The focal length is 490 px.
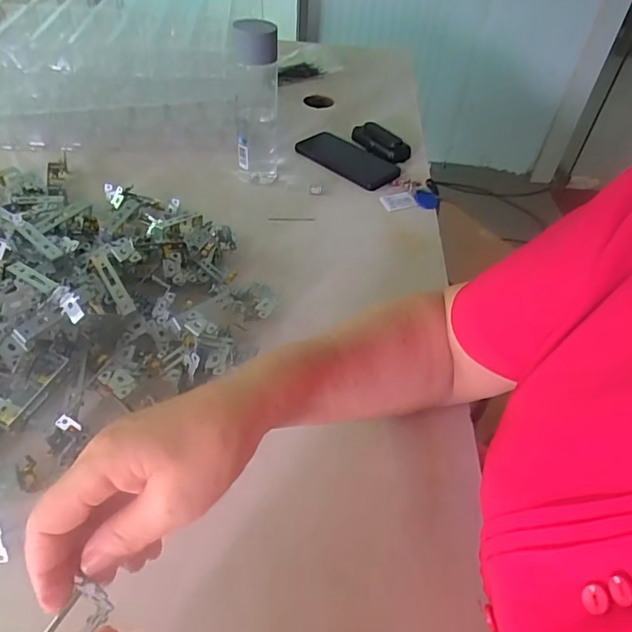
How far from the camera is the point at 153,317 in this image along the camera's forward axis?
48.6 centimetres

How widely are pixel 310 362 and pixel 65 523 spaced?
0.537 feet

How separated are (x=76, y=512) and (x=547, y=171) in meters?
2.588

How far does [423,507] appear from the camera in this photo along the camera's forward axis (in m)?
0.394

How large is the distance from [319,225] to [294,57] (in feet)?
2.240

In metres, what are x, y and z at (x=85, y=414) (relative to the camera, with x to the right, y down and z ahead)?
(-0.203, 0.087, 0.428)

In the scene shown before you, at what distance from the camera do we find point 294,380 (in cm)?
30.0

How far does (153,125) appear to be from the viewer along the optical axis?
736 millimetres

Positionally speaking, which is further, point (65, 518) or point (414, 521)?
point (414, 521)

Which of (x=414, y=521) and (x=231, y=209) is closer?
(x=414, y=521)

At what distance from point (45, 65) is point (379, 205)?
51.2cm

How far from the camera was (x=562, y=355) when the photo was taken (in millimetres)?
280

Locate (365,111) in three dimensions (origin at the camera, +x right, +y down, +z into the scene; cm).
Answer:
(10.3, -42.7, 101.7)

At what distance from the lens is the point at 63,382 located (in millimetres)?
413

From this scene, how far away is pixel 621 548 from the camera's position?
22.0cm

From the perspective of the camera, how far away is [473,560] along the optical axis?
0.366m

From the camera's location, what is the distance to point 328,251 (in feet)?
2.082

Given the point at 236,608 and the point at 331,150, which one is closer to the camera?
the point at 236,608

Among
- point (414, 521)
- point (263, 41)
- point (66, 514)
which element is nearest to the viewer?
point (66, 514)

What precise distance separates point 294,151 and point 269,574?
66.5 cm

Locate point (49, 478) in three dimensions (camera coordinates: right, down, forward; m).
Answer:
(-0.211, 0.128, 0.384)

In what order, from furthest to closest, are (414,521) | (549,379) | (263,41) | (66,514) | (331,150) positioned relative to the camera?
(331,150)
(263,41)
(414,521)
(549,379)
(66,514)

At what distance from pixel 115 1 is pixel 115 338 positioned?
2.406 ft
